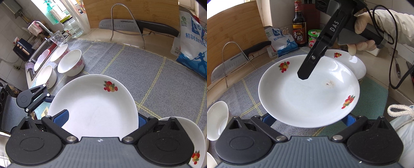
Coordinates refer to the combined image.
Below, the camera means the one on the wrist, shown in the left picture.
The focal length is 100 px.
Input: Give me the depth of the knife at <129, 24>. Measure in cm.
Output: 24.6 centimeters
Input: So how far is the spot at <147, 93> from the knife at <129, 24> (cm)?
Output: 21.8 centimeters
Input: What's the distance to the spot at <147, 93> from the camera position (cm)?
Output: 20.6 centimeters
